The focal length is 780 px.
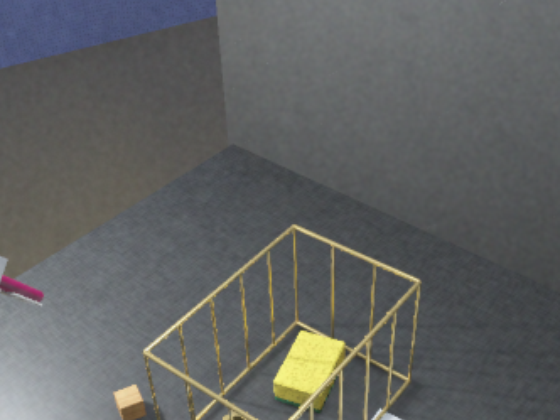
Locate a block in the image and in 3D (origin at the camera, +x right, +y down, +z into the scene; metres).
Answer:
(130,403), at (-0.178, 0.231, 0.917)

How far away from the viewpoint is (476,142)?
106.1 centimetres

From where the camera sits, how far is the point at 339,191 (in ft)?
4.24

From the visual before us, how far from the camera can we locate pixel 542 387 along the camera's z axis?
3.132ft

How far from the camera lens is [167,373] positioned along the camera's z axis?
991 millimetres

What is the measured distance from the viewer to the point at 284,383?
924mm

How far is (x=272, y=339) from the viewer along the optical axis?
3.312 feet

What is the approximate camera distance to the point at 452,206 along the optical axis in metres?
1.14

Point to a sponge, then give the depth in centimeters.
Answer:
(309, 370), 93.9 centimeters
